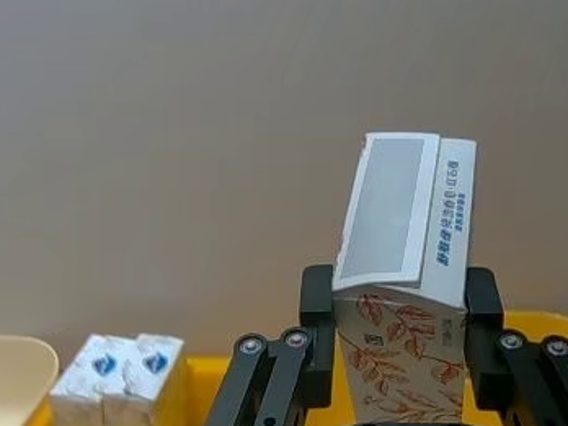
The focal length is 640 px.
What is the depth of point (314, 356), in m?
0.150
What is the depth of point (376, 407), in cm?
18.0
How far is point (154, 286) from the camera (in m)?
0.476
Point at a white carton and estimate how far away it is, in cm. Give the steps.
Position in the image: (399, 278)
Edges: (333, 274), (464, 280)
Size in the image = √((464 - 333)² + (280 - 274)²) = 131 px
Physical size ≈ 3.2 cm
Depth = focal length × physical size / size in the image = 640 × 3.2 / 131 = 15.6 cm
